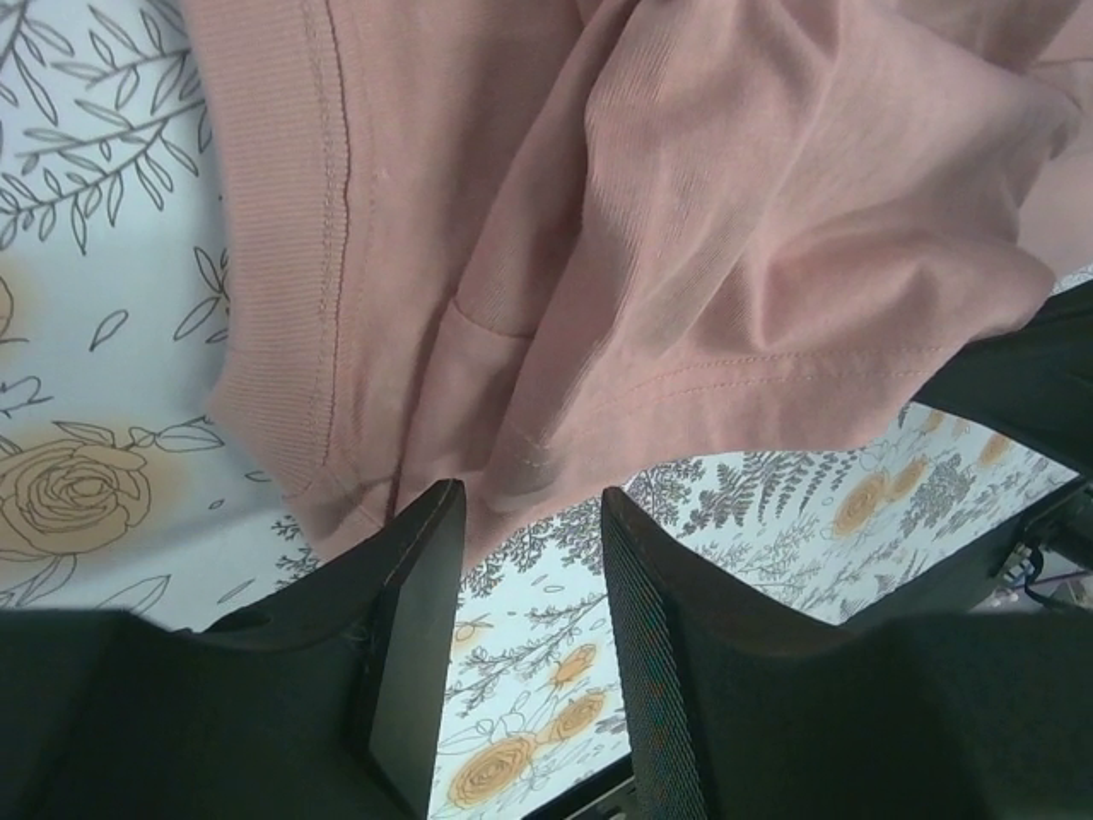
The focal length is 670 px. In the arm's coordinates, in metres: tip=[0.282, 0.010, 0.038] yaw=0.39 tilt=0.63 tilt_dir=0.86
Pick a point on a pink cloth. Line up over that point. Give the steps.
Pink cloth: pixel (559, 246)
Where the gripper would land: (517, 487)
Error right in the image ≈ 0.011 m
Error up in the image ≈ 0.054 m
Image right, in the arm's axes = (cos(yaw), sin(yaw)) = (cos(0.39), sin(0.39)) = (0.925, 0.380)
Image up, in the arm's axes = (-sin(yaw), cos(yaw)) = (-0.380, 0.925)
Move = error right × image right + error up × image up = 0.011 × (0.925, 0.380) + 0.054 × (-0.380, 0.925) = (-0.010, 0.054) m
Goal = tip + move = (0.282, 0.010) + (-0.010, 0.054) = (0.272, 0.064) m
Length of the move = √((-0.010)² + 0.054²) = 0.055 m
Lined up before moving (within 0.02 m)? 0.055 ≥ 0.02, so no
